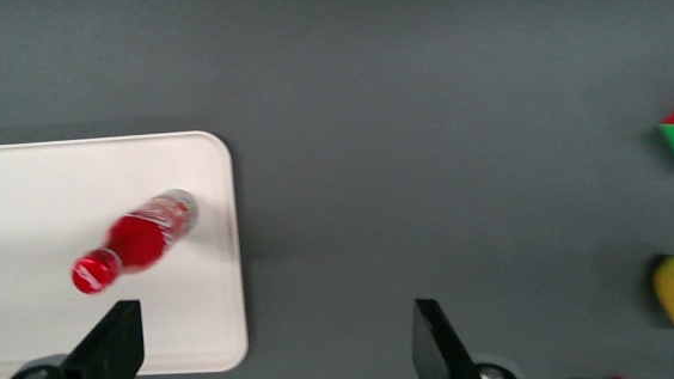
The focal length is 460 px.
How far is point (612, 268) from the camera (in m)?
0.486
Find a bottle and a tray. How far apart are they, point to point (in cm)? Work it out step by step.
Bottle: at (148, 230), depth ≈ 36.8 cm
Tray: at (5, 214), depth ≈ 49.0 cm
Gap in the image plane ≈ 19.6 cm
Depth gap = 49.0 − 36.8 = 12.2 cm
Straight-line distance = √(gap in the image plane² + depth gap²) = √(19.6² + 12.2²) = 23.1 cm
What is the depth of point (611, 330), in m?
0.492
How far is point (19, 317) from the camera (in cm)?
50.1
